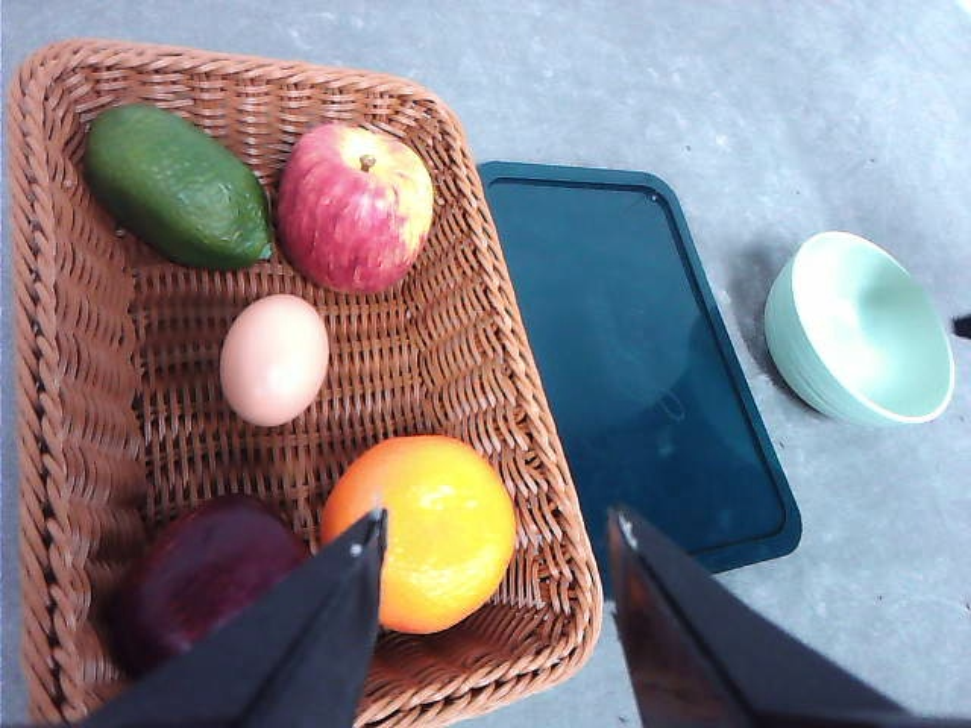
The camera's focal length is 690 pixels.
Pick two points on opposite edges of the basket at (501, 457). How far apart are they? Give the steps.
Actual span: about 20.0 cm
Edge pixels: (16, 391), (539, 374)
Span in pixels = sqrt((539 - 16)^2 + (391 - 374)^2) = 523 px
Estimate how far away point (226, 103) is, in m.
0.332
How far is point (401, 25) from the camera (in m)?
0.472
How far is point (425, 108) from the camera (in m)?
0.365
